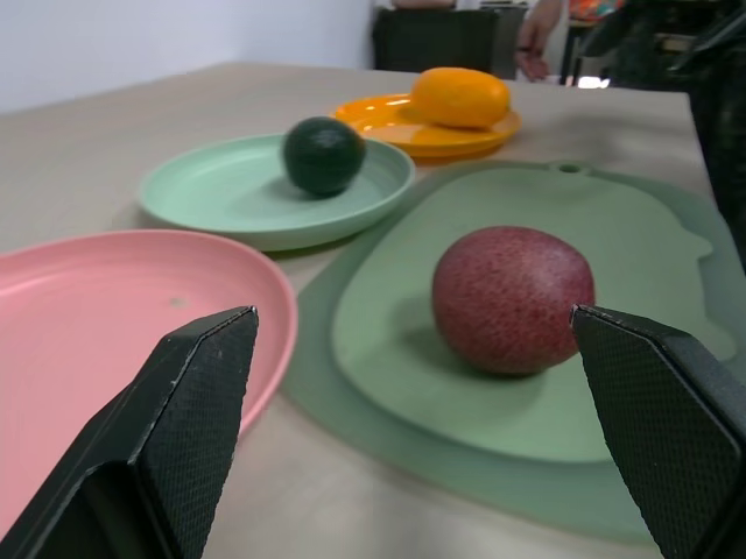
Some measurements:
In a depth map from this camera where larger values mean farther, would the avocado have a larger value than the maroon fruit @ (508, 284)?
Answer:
Yes
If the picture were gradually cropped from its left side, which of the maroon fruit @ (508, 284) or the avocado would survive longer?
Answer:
The maroon fruit
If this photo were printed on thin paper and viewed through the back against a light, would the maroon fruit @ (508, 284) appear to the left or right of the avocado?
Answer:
Left
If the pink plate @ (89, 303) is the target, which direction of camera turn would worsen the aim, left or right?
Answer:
Right
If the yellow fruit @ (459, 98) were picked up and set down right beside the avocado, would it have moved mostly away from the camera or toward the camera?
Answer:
Toward the camera
